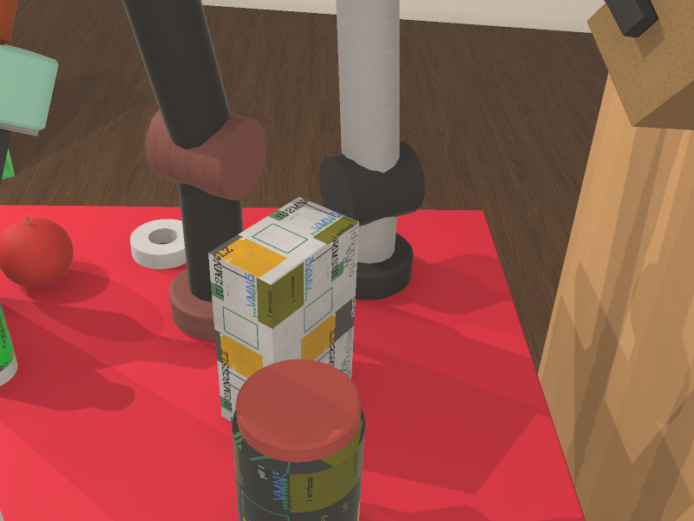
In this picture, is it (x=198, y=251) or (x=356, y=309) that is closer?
(x=198, y=251)

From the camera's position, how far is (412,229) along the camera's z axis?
3.051ft

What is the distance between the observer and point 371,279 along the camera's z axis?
31.38 inches

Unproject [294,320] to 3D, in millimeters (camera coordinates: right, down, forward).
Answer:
(-40, 46, 595)

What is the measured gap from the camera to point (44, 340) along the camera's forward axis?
2.460ft

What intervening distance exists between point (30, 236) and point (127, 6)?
1.016 ft

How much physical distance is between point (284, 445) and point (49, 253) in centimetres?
42.0

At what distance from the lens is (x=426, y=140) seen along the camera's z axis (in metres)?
2.86

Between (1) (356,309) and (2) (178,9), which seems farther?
(1) (356,309)

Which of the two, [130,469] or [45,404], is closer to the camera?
[130,469]

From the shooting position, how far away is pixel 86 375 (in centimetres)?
71.3

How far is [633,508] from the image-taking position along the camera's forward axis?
80.7 centimetres

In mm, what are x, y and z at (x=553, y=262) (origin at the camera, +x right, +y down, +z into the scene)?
(589, 6, 2253)

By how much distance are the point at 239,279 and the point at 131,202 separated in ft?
6.47

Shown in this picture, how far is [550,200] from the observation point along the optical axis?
2.54 meters

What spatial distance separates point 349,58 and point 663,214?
1.079 feet

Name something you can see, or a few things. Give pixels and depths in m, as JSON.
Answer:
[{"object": "jar", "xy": [298, 444], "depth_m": 0.472}, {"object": "box", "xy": [284, 294], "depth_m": 0.569}]

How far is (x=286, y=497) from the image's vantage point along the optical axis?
49.1cm
